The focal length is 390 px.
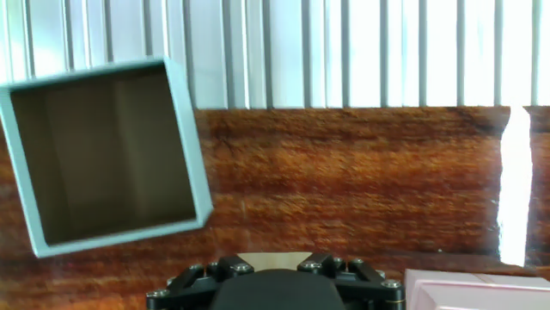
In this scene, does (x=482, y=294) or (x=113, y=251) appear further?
(x=113, y=251)

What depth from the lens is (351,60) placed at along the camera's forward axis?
40.4cm

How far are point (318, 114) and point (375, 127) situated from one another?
0.205 ft

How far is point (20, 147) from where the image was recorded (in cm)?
34.0

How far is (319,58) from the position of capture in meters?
0.403

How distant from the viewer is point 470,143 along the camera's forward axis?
41.3cm

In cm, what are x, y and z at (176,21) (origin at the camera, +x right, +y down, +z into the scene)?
(-10.4, -14.1, 39.6)

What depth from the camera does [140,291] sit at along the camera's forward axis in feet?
1.368

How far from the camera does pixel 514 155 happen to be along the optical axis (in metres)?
0.415

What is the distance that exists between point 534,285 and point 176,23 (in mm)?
456

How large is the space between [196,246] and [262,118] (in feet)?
0.504

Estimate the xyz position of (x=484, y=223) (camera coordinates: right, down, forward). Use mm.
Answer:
(222, 68, 420)

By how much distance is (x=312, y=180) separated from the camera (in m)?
0.412

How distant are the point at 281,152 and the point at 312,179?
44 mm

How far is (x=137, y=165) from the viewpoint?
1.322 feet

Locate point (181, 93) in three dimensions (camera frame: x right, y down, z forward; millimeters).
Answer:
(-90, -63, 363)

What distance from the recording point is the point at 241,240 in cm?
41.6

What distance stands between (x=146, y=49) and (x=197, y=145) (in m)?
0.110

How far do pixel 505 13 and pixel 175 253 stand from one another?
0.427 metres

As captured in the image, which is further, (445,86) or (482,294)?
(445,86)
